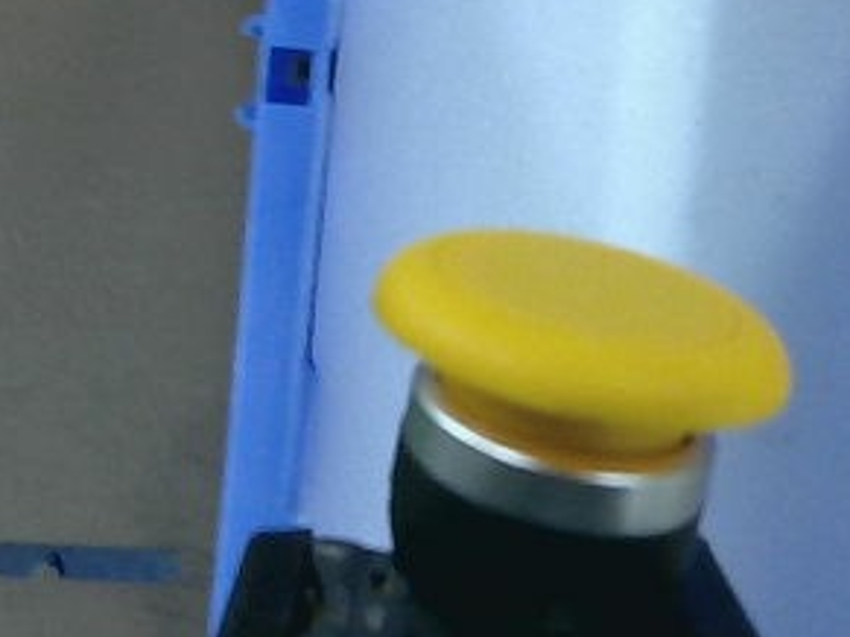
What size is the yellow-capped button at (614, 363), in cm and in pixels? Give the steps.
Physical span ≈ 4.4 cm
Endpoints: (375, 304), (780, 405)
Span in pixels = √((780 − 375)² + (405 − 304)²) = 417 px
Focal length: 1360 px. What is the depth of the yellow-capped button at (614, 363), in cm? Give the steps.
Distance = focal length × physical span / span in pixels = 1360 × 4.4 / 417 = 14.4 cm
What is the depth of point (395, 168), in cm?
35.4
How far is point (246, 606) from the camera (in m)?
0.138
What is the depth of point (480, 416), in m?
0.140
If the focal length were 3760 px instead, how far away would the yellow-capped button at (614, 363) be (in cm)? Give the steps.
Distance = focal length × physical span / span in pixels = 3760 × 4.4 / 417 = 39.7 cm
